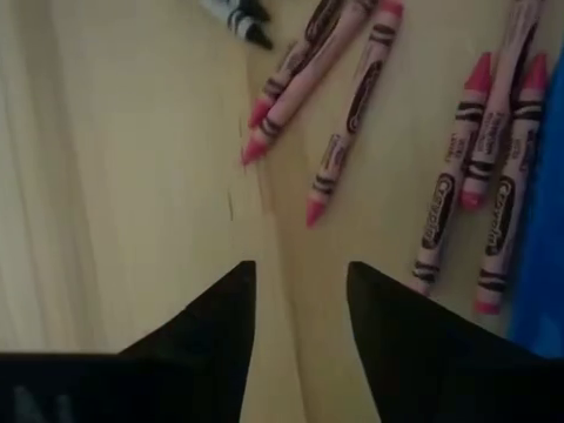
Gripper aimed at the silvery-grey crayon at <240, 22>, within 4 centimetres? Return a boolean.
false
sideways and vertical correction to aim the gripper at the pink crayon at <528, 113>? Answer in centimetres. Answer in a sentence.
Move 7.7 centimetres right and 4.4 centimetres up to align with the pink crayon at <528, 113>.
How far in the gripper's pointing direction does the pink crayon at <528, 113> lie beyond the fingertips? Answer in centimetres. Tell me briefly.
3.6 centimetres more.
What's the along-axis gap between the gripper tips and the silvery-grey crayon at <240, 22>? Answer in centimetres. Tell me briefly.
About 8.7 centimetres along the axis.
